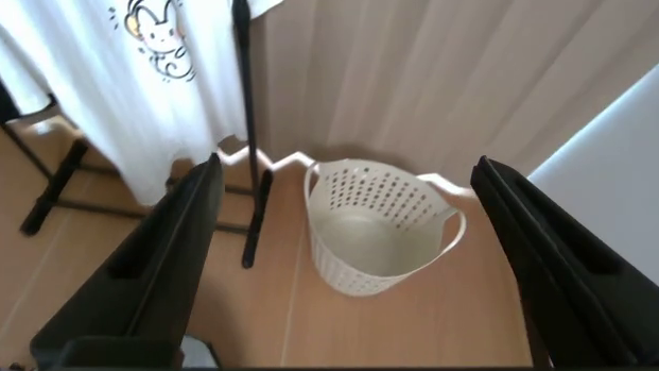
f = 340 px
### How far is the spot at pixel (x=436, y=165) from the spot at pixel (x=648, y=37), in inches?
25.5 in

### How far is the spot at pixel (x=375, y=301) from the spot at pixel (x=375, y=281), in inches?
7.8 in

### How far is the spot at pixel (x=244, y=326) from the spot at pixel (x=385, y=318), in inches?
17.5 in

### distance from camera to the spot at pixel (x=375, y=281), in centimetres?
96.1 cm

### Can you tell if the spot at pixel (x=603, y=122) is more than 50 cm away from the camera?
yes

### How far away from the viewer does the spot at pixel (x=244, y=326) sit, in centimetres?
102.8 cm

